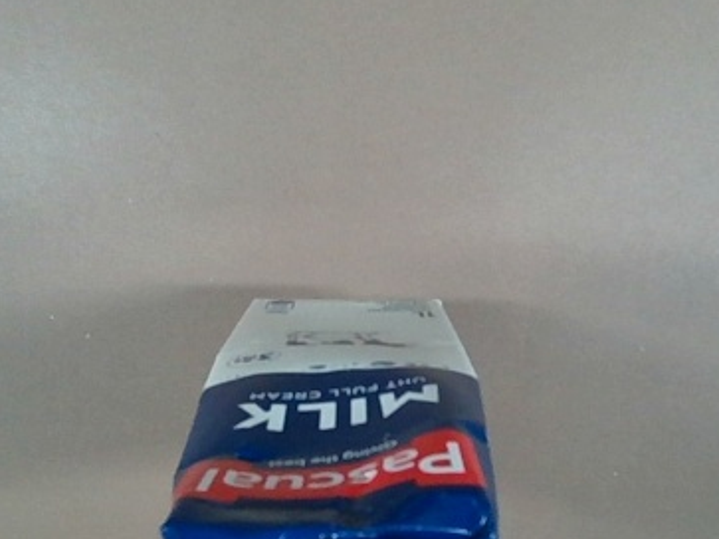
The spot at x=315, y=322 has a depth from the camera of 0.254 metres.
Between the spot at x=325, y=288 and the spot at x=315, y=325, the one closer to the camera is the spot at x=315, y=325.
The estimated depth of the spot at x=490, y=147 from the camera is 0.374 metres.
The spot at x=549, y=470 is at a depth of 0.388 metres.
